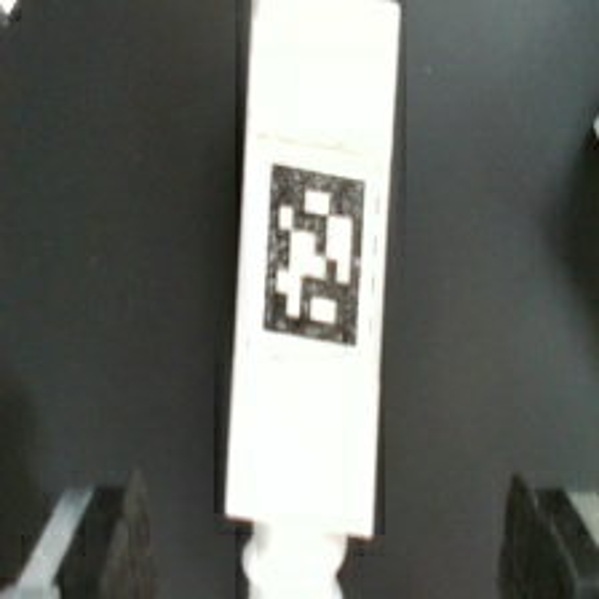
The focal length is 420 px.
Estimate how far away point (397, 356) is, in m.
0.118
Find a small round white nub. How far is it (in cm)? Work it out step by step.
Position in the image: (279, 562)
Endpoints: (244, 561), (340, 561)
Size in the image = 340 - 244 = 96 px
True size: about 2.2 cm
Depth = focal length * true size / size in the image = 420 * 2.2 / 96 = 9.6 cm
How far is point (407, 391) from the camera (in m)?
0.118
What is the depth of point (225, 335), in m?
0.116
